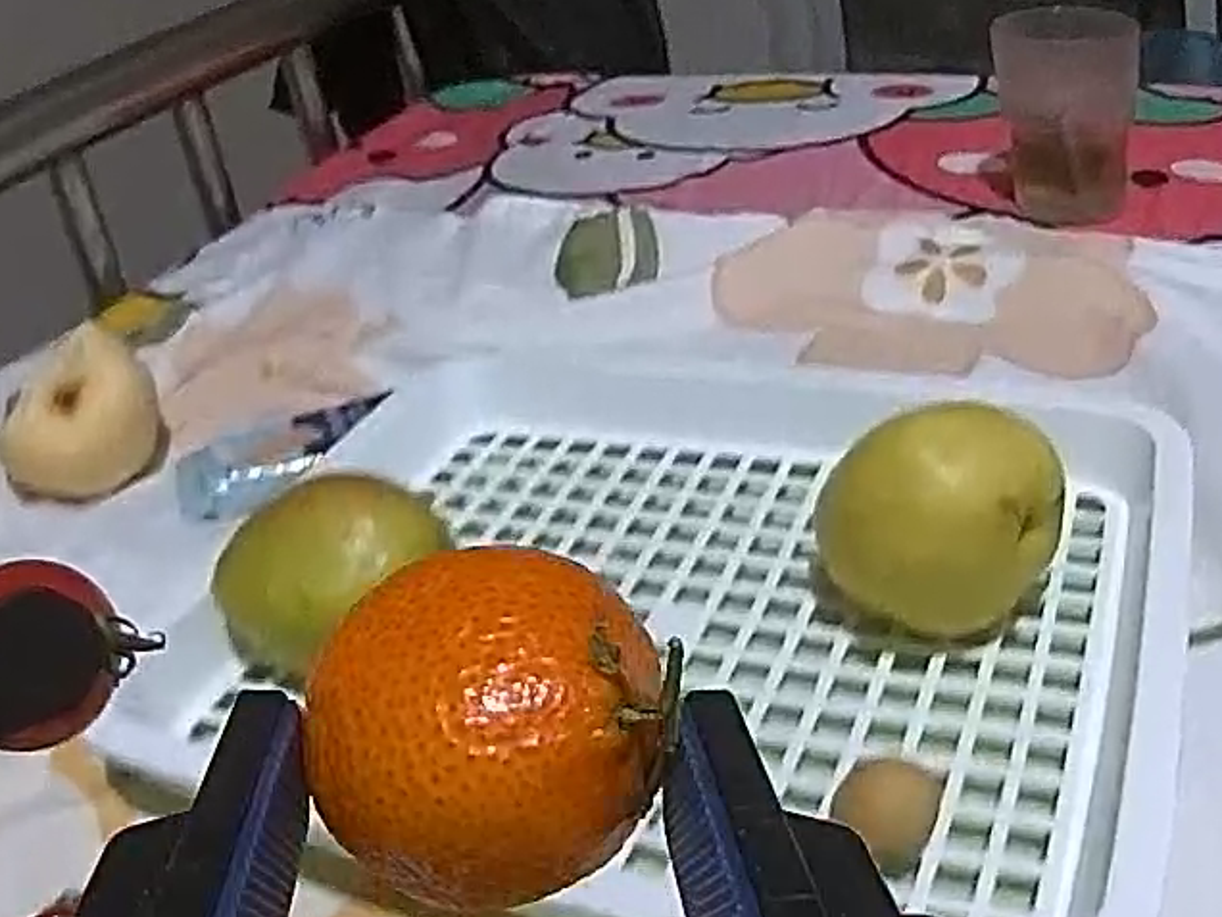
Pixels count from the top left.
**Question:** Which is nearest the camera out of the large green fruit at (934, 527) and the white slotted tray at (656, 475)? Return JSON.
**Answer:** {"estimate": "large green fruit"}

**Question:** How wide should I open the fingers to get around the orange at (485, 700) in mm? Return JSON.
**Answer:** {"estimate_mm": 35}

**Question:** What distance separates the orange at (485, 700) from the camera in mm? Return JSON.
**Answer:** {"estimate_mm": 107}

